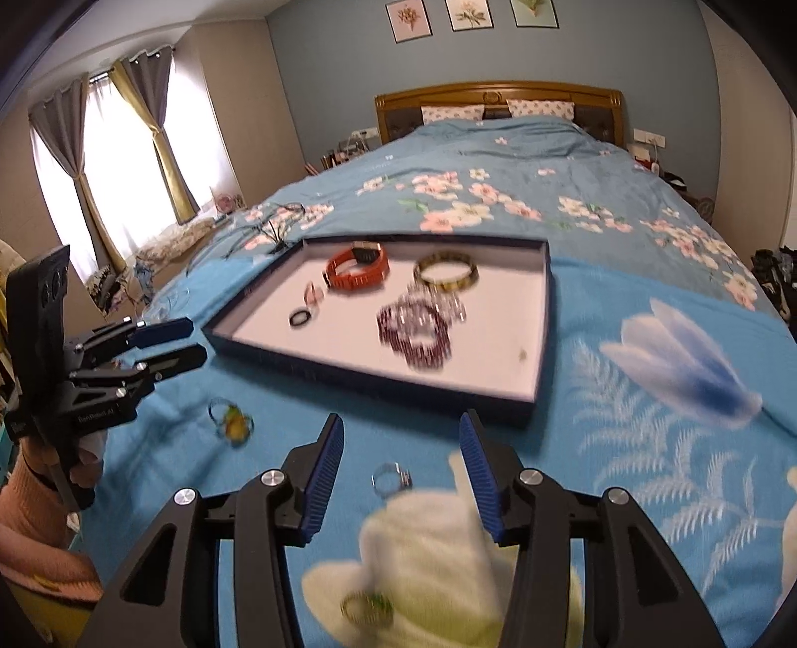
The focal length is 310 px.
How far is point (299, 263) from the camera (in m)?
0.372
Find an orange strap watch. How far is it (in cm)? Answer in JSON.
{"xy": [369, 255], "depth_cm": 32.2}
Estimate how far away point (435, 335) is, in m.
0.232
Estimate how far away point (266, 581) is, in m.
0.041
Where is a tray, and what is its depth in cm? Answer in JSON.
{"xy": [491, 372], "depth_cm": 19.7}
